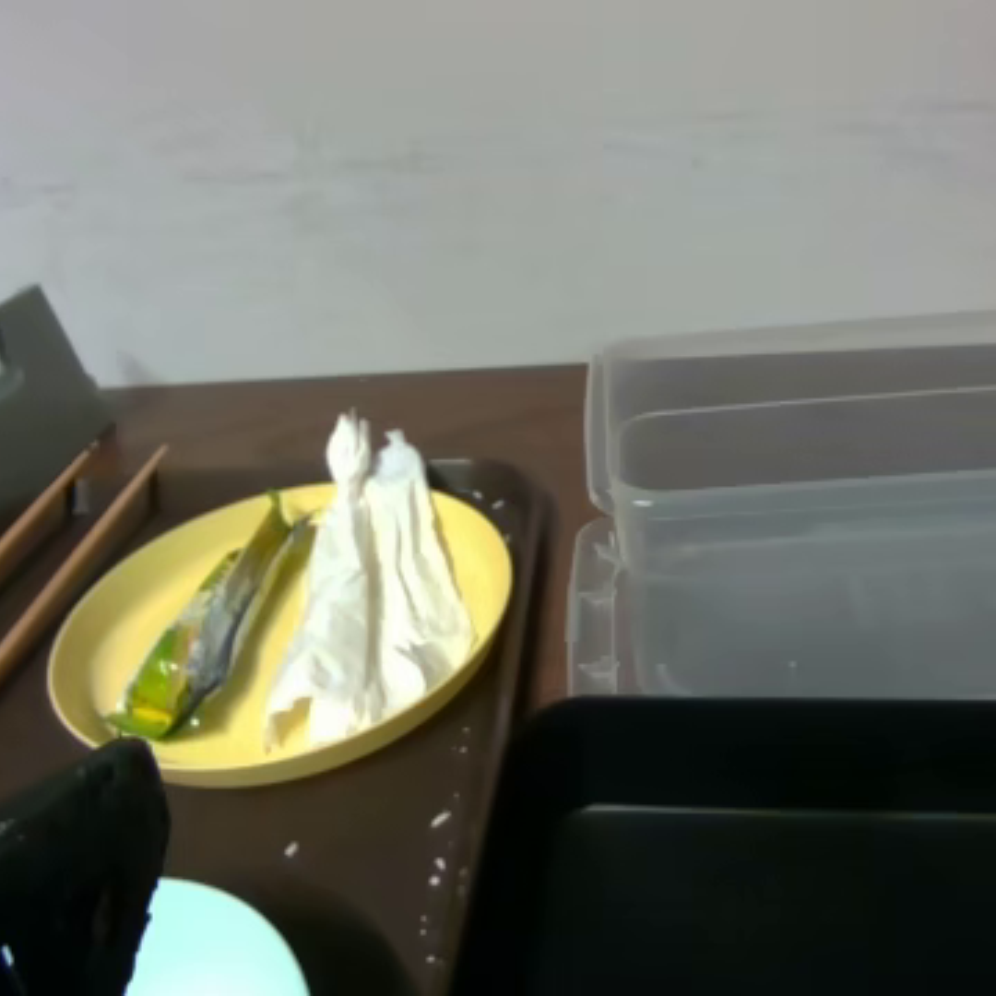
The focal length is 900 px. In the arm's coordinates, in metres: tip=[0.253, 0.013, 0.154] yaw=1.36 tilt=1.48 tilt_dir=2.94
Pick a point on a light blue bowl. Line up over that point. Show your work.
Light blue bowl: at (231, 950)
Where the gripper would land: below the picture
Offset right in the picture ≈ -0.106 m
Offset up in the picture ≈ 0.070 m
Picture right, in the arm's axes = (cos(yaw), sin(yaw)) = (cos(1.36), sin(1.36)) = (0.209, 0.978)
Picture up, in the arm's axes = (-sin(yaw), cos(yaw)) = (-0.978, 0.209)
Move = offset right * picture right + offset up * picture up = -0.106 * (0.209, 0.978) + 0.070 * (-0.978, 0.209) = (-0.091, -0.089) m
New position = tip + move = (0.253, 0.013) + (-0.091, -0.089) = (0.162, -0.076) m
Length of the move = sqrt((-0.091)^2 + (-0.089)^2) = 0.127 m
Already lined up (within 0.02 m)? 0.127 >= 0.02, so no
